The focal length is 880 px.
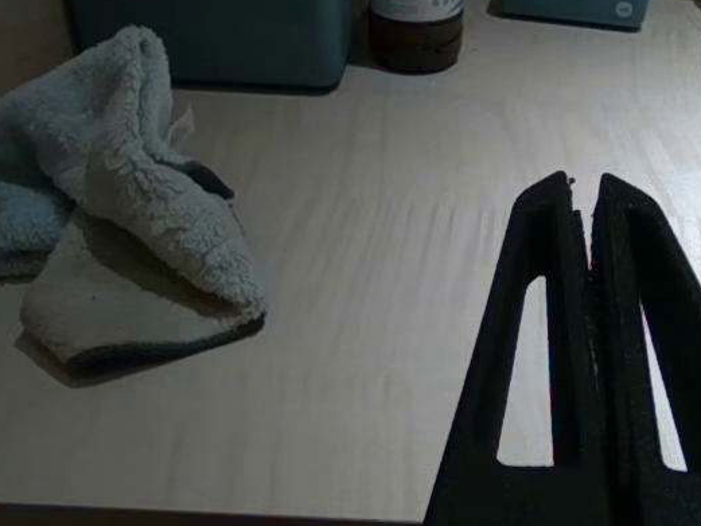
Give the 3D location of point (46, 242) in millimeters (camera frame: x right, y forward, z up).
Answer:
(-132, 418, 9)

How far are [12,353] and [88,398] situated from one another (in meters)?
0.046

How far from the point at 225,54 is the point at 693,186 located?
292 millimetres

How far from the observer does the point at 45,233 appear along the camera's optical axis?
0.418 metres

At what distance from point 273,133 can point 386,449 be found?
9.68 inches

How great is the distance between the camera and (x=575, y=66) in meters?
0.595

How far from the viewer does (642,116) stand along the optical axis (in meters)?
0.536

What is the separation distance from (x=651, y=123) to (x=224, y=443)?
13.26 inches

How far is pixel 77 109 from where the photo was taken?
0.406 metres

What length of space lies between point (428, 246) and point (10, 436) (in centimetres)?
19.7

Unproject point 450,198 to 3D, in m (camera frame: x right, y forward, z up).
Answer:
(0.055, 0.465, 0.035)

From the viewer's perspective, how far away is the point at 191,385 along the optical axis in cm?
36.8

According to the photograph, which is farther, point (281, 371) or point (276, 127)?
point (276, 127)

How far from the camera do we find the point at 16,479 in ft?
1.104

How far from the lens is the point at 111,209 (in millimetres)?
389

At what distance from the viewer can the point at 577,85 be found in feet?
1.877

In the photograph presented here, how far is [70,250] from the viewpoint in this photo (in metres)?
0.408

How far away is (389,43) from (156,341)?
0.931 feet

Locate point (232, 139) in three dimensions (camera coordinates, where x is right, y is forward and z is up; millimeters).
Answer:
(-65, 519, 71)
